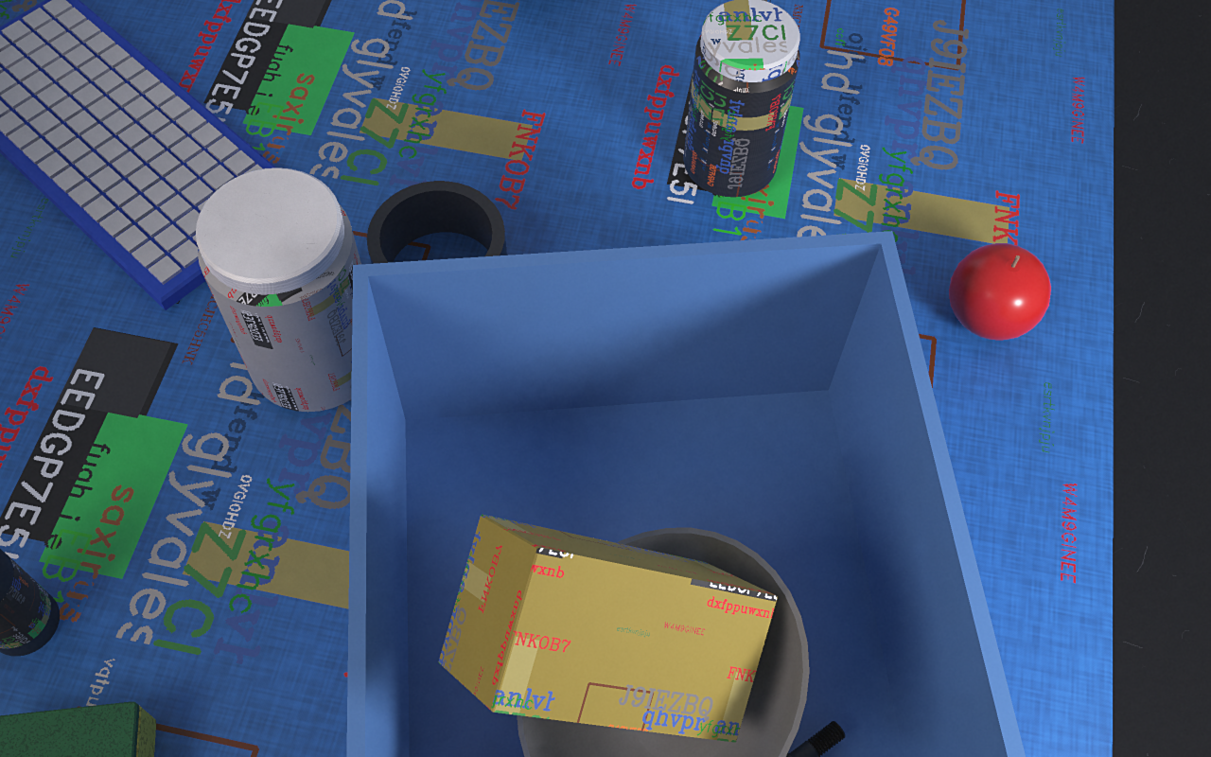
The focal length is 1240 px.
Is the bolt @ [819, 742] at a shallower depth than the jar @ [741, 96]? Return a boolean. true
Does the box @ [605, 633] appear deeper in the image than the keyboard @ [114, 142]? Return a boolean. false
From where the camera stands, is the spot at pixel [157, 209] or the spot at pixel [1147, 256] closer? the spot at pixel [157, 209]
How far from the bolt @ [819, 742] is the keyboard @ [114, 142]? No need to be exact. 65 centimeters
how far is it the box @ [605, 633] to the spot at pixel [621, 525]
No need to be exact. 24 centimeters
